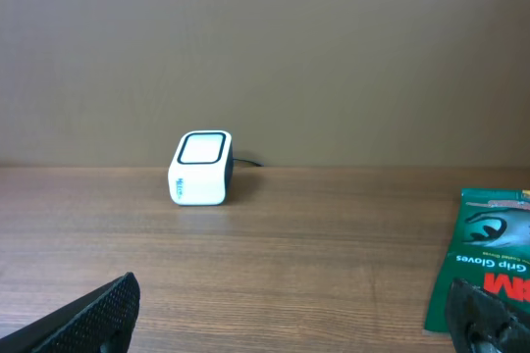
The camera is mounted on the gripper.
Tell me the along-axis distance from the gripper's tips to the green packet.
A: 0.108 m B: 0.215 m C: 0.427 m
B
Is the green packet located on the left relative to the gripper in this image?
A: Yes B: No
B
